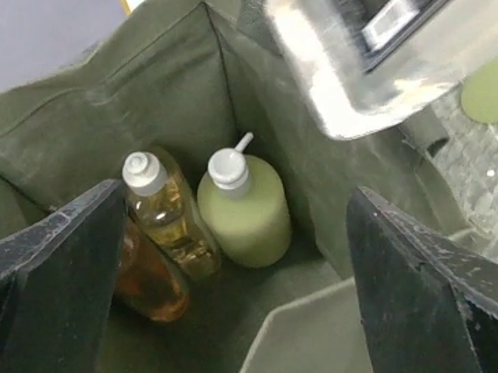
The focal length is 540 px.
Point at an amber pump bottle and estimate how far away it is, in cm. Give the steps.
Position in the image: (151, 286)
Endpoints: (120, 299), (163, 258)
Span in the image = √((163 - 120)² + (299 - 258)²) = 59 px
True span ≈ 4.7 cm
Distance from the camera = focal length · true span / span in the image = 540 · 4.7 / 59 = 43.0 cm
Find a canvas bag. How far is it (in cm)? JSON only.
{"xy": [263, 361], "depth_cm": 24.1}
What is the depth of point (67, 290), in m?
0.10
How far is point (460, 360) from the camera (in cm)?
7.2
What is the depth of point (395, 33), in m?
0.17
